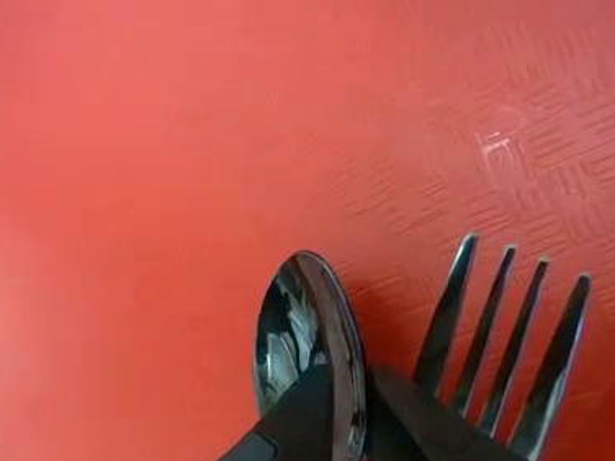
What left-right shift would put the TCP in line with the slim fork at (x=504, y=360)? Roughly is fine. 3 centimeters right
